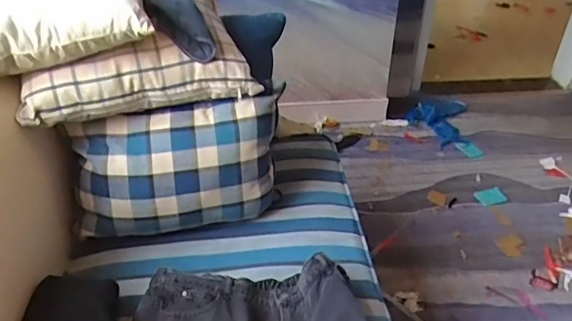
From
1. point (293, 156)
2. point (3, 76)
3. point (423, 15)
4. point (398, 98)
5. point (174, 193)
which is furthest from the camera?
point (398, 98)

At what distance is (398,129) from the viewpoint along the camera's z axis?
2.209m

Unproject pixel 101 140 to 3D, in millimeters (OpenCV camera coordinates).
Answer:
(-366, -40, 1005)

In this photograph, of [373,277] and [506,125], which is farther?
[506,125]

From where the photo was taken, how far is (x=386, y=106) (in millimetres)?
2215

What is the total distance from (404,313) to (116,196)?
0.903 m

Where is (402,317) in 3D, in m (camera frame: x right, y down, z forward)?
(0.334, 0.449, 1.451)

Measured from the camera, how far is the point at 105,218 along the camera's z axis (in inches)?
40.70

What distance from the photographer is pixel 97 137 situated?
100.5 centimetres

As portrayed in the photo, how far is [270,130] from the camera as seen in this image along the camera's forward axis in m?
1.100

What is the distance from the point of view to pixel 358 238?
1.168 meters

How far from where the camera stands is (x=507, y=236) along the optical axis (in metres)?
1.718

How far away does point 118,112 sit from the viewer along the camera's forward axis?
98.8 cm

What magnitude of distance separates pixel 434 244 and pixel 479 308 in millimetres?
254

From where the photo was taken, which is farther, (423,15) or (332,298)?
(423,15)

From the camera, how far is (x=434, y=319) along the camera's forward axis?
4.788 ft

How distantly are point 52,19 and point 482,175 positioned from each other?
65.45 inches

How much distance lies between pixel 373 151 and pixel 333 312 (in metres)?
1.206

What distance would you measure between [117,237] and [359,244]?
0.533 metres

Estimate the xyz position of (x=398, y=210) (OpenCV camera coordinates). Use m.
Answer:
(0.402, 0.181, 1.817)

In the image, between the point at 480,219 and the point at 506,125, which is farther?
the point at 506,125

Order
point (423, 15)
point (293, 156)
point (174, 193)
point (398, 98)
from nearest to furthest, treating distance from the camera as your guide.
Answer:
point (174, 193) → point (293, 156) → point (423, 15) → point (398, 98)

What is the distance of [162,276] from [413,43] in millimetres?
1583
